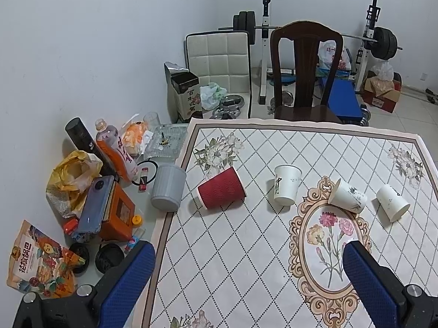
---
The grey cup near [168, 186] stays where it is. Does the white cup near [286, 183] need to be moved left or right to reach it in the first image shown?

left

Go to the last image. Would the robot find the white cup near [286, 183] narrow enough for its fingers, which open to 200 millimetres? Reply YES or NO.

YES

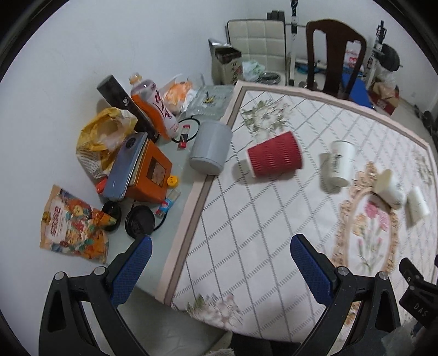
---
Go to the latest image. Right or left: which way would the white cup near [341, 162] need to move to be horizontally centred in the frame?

left

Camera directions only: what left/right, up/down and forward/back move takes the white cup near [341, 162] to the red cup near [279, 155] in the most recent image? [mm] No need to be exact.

139 millimetres to the left, 10 millimetres up, 23 millimetres forward

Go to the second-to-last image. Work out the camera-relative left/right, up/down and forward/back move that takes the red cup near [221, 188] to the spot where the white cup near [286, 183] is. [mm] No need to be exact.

155 millimetres to the right, 9 millimetres up, 12 millimetres forward

